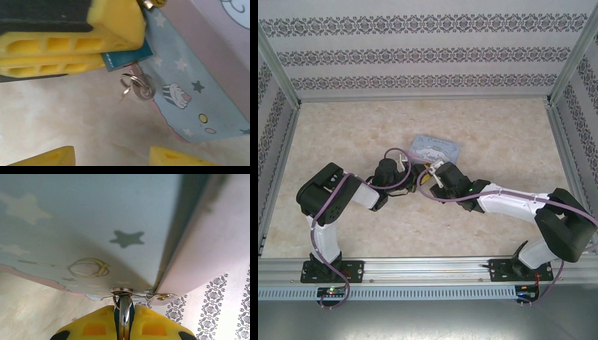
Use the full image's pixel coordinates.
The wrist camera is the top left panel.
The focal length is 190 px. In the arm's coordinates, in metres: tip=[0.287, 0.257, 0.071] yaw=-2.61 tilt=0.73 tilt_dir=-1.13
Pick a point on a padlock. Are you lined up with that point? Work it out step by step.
Padlock: pixel (127, 59)
Where the gripper would land if lowered vertically: (105, 149)
Error right in the picture ≈ 0.005 m
Error up in the picture ≈ 0.044 m
Picture right, in the arm's axes = (cos(yaw), sin(yaw)) = (cos(-2.61), sin(-2.61)) = (-0.862, -0.507)
Picture up, in the arm's axes = (-sin(yaw), cos(yaw)) = (0.507, -0.862)
Move = error right * picture right + error up * picture up = 0.005 * (-0.862, -0.507) + 0.044 * (0.507, -0.862) = (0.018, -0.040) m
New position = tip + move = (0.287, 0.257) + (0.018, -0.040) = (0.305, 0.217) m
Length of the move = sqrt(0.018^2 + (-0.040)^2) = 0.044 m
Lined up (within 0.02 m)? 0.044 >= 0.02, so no
